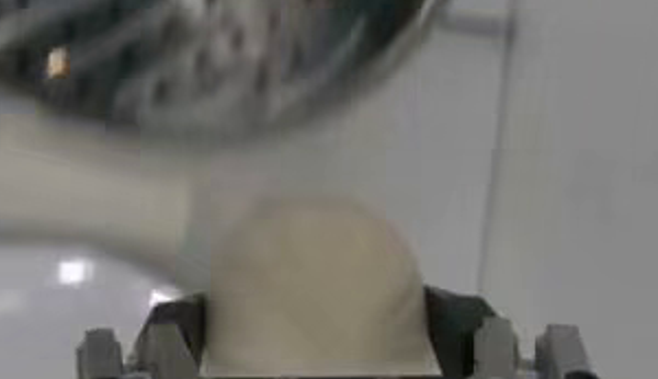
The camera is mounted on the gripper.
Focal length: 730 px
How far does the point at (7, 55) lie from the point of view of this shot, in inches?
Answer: approximately 12.0 inches
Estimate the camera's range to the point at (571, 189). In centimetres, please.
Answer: approximately 55.6 centimetres
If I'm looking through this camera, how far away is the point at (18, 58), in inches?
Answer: approximately 12.1 inches
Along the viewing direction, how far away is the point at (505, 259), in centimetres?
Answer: approximately 60.4 centimetres
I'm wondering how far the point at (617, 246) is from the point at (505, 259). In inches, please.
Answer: approximately 4.3 inches
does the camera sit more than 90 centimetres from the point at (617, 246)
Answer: nope
